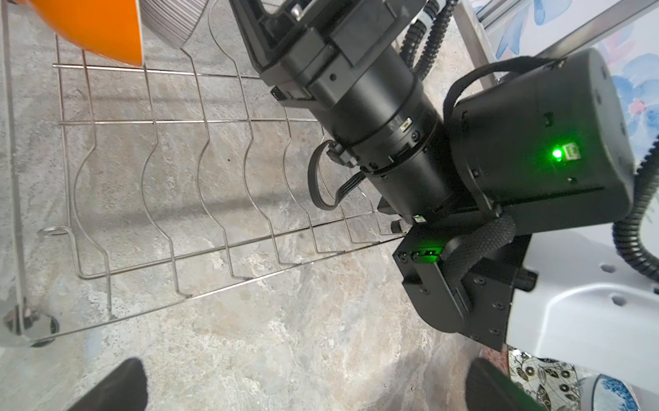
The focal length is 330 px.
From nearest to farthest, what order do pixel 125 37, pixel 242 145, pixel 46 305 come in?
pixel 125 37, pixel 46 305, pixel 242 145

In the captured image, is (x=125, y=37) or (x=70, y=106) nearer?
(x=125, y=37)

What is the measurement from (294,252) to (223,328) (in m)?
0.08

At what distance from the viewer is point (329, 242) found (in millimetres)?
322

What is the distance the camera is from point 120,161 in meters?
0.24

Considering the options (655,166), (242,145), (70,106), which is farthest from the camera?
(242,145)

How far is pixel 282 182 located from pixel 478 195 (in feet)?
0.60

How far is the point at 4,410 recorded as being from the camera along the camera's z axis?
0.18 meters

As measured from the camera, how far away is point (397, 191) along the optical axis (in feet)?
0.67

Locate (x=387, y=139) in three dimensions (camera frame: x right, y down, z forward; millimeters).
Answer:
(31, -34, 181)

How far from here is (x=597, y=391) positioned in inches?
16.95

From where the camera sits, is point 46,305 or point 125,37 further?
point 46,305

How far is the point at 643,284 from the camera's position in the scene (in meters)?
0.16

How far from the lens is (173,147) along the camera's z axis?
26.3cm

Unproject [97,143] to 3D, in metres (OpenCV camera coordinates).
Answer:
(-0.171, -0.043, 0.232)

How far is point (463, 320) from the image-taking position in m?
0.21

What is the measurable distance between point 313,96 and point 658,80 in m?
0.65

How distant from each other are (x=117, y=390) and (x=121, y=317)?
168 millimetres

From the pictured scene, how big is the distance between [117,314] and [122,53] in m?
0.15

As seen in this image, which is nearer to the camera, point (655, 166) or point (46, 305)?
point (655, 166)

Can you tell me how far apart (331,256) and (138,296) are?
162mm

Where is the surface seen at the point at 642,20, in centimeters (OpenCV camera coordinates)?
(48.4, -27.1, 53.0)

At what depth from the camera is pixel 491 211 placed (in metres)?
0.18
